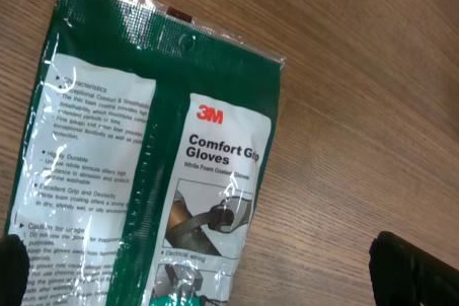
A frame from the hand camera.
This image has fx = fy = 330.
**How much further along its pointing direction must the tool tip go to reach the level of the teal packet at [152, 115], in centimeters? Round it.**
9 centimeters

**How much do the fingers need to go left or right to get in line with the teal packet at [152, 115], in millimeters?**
left by 24 millimeters

